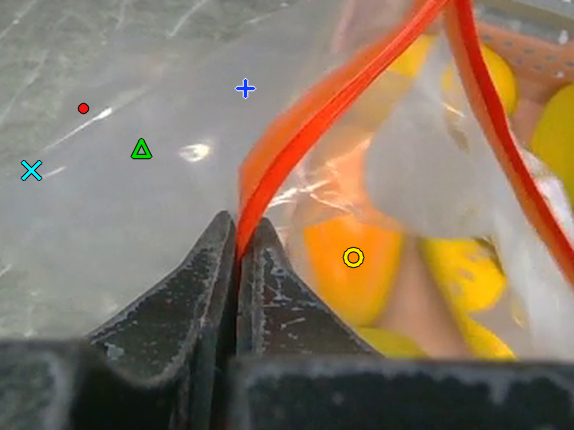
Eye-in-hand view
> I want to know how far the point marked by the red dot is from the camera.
Around 0.432 m.
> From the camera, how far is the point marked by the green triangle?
Estimated at 0.432 m.
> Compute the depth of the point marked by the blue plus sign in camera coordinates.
Somewhere near 0.446 m.
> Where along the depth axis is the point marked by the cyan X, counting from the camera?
It's roughly 0.422 m from the lens.
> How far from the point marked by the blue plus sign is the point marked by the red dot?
Roughly 0.108 m.
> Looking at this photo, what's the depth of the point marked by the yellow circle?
Looks like 0.378 m.
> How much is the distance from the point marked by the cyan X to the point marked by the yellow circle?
Roughly 0.210 m in a straight line.
